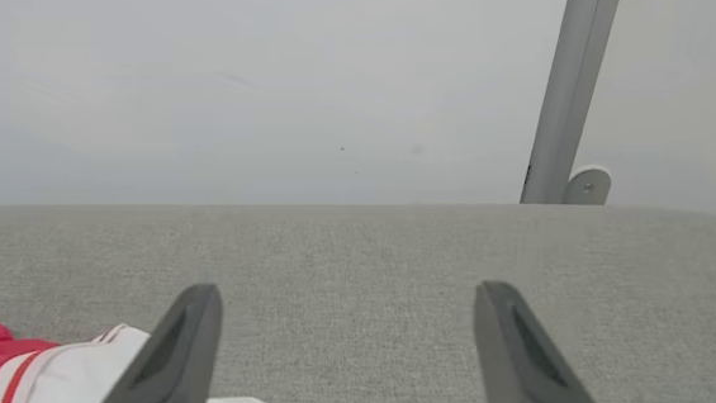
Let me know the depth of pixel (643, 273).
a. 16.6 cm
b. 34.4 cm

b

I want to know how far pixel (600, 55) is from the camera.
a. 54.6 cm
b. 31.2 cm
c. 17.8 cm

a

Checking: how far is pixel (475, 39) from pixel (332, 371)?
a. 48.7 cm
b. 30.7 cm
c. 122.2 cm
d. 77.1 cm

b

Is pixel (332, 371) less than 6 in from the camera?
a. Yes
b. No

b

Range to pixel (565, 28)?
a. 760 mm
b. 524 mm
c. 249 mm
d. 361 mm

b

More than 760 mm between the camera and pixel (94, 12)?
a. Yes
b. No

b

